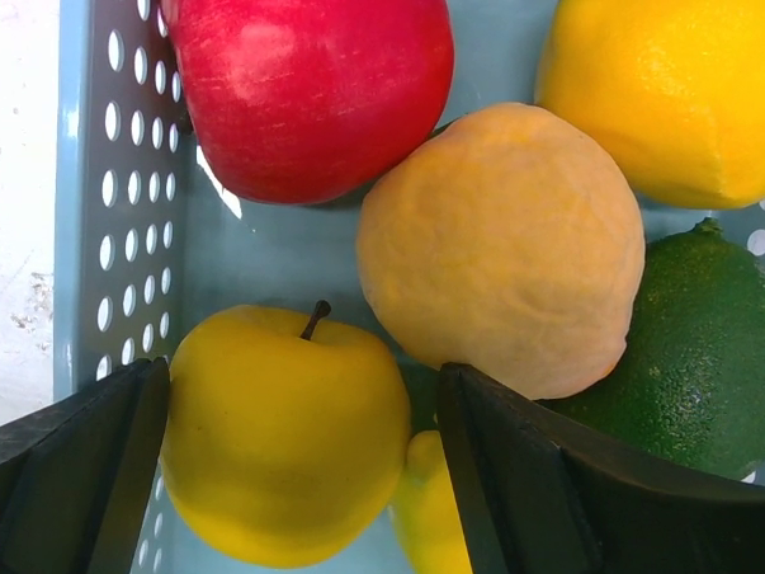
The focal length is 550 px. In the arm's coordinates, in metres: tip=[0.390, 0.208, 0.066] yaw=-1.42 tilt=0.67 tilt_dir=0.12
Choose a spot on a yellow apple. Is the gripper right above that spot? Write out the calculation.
Yellow apple: at (287, 424)
Going straight down, the gripper lands at: (300, 371)
Error right in the image ≈ -0.003 m
Error up in the image ≈ -0.009 m
Image right, in the arm's axes = (cos(yaw), sin(yaw)) = (cos(-1.42), sin(-1.42)) = (0.150, -0.989)
Image up, in the arm's axes = (-sin(yaw), cos(yaw)) = (0.989, 0.150)
Move = error right * image right + error up * image up = -0.003 * (0.150, -0.989) + (-0.009) * (0.989, 0.150) = (-0.009, 0.002) m
Target = tip + move = (0.390, 0.208) + (-0.009, 0.002) = (0.381, 0.210) m
Length of the move = sqrt((-0.009)^2 + 0.002^2) = 0.009 m
Lined up (within 0.02 m)? 0.009 < 0.02, so yes
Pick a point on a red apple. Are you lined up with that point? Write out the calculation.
Red apple: at (317, 75)
Going straight down, the gripper lands at: (300, 371)
Error right in the image ≈ 0.003 m
Error up in the image ≈ 0.072 m
Image right, in the arm's axes = (cos(yaw), sin(yaw)) = (cos(-1.42), sin(-1.42)) = (0.150, -0.989)
Image up, in the arm's axes = (-sin(yaw), cos(yaw)) = (0.989, 0.150)
Move = error right * image right + error up * image up = 0.003 * (0.150, -0.989) + 0.072 * (0.989, 0.150) = (0.072, 0.008) m
Target = tip + move = (0.390, 0.208) + (0.072, 0.008) = (0.462, 0.216) m
Length of the move = sqrt(0.072^2 + 0.008^2) = 0.072 m
Lined up (within 0.02 m)? 0.072 >= 0.02, so no
